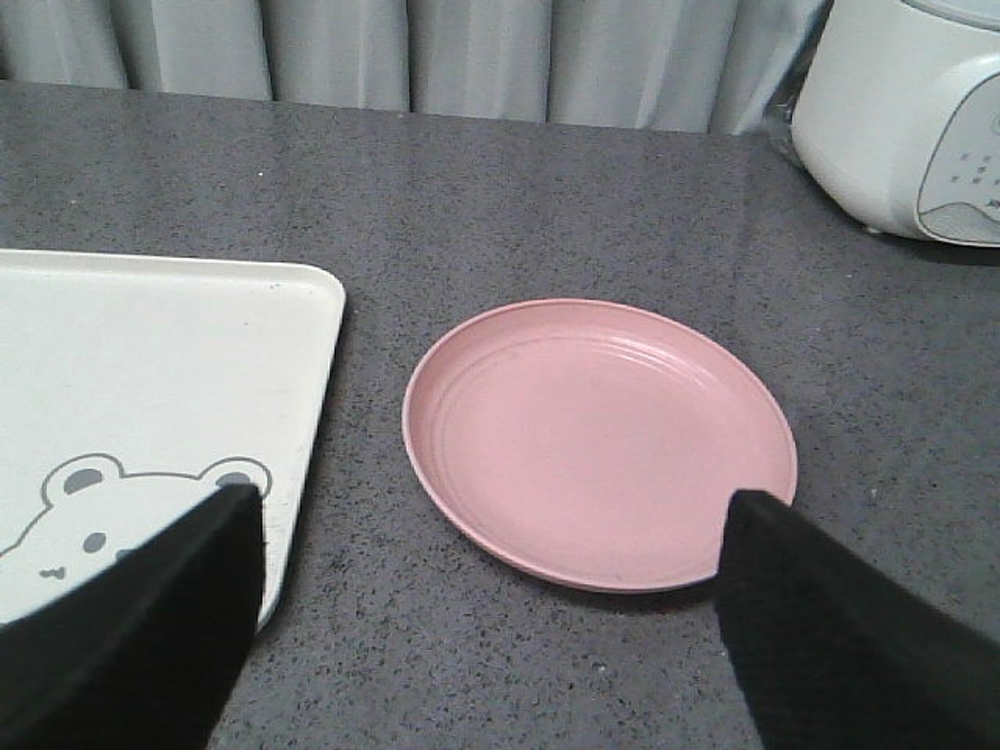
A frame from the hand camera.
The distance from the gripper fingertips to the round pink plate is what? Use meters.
0.295
